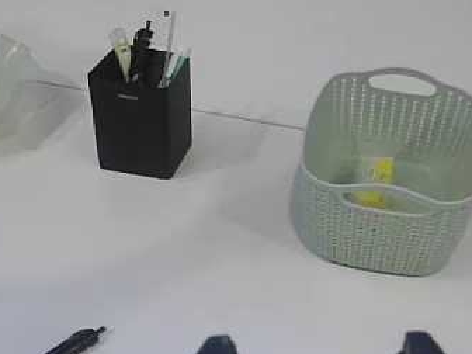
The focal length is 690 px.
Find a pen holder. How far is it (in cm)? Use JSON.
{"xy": [143, 129], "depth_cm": 65.2}
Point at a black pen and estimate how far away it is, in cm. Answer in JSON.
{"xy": [82, 340], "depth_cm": 50.5}
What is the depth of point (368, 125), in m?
0.72
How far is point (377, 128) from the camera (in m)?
0.72
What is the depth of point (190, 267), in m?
0.59
